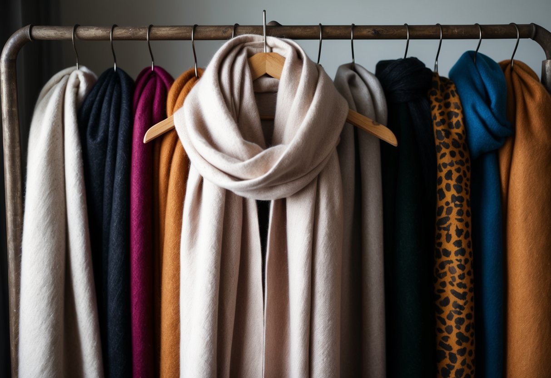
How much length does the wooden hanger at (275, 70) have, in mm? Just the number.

411

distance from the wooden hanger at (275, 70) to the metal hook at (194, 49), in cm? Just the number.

15.4

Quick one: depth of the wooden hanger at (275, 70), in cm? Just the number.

93.6

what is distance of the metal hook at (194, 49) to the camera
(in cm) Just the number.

96.5

